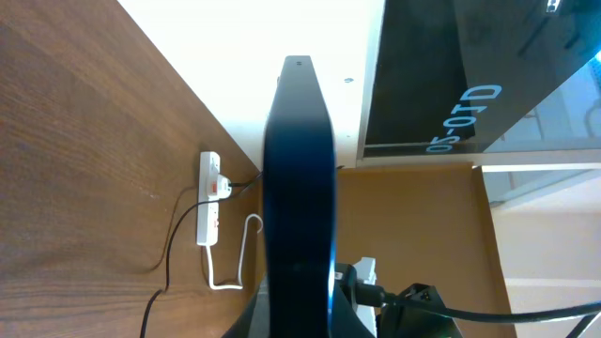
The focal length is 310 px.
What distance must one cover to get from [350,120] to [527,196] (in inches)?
50.77

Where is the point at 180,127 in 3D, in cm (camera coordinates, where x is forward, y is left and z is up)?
(58.3, 23.1, 8.1)

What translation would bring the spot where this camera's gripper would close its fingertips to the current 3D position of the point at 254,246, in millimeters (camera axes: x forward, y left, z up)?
(906, 154, -218)

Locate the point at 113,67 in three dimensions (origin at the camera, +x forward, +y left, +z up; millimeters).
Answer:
(416, 259, 141)

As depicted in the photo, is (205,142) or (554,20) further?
(205,142)

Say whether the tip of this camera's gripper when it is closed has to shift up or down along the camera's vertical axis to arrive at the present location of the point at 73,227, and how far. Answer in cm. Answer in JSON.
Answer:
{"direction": "down", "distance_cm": 3.3}

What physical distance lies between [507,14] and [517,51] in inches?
4.54

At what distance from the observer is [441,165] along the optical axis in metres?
1.05

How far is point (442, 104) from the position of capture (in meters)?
0.75

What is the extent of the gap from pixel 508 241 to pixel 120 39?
2.03 m

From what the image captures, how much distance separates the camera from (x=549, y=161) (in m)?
1.04

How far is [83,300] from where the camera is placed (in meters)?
0.36

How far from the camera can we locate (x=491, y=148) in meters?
1.02

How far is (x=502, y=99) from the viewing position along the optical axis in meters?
0.73

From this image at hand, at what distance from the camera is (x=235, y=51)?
20.99 inches

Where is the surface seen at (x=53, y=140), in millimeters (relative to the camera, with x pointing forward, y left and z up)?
(328, 269, 32)

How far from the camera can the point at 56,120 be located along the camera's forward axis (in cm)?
33.1

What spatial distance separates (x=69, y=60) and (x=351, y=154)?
2.586ft

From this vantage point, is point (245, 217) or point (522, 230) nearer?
point (245, 217)

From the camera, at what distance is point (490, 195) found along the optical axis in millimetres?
1748

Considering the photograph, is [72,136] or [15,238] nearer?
[15,238]

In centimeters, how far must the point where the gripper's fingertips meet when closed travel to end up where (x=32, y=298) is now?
34.9

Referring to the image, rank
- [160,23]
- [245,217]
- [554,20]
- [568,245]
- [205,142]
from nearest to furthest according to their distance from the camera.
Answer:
[160,23], [554,20], [205,142], [245,217], [568,245]

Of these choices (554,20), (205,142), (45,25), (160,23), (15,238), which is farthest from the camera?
(205,142)

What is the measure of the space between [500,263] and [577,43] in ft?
2.07

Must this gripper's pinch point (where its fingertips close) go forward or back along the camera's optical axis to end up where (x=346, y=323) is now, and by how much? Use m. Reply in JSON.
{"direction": "back", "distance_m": 0.037}

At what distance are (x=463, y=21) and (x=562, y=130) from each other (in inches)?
24.97
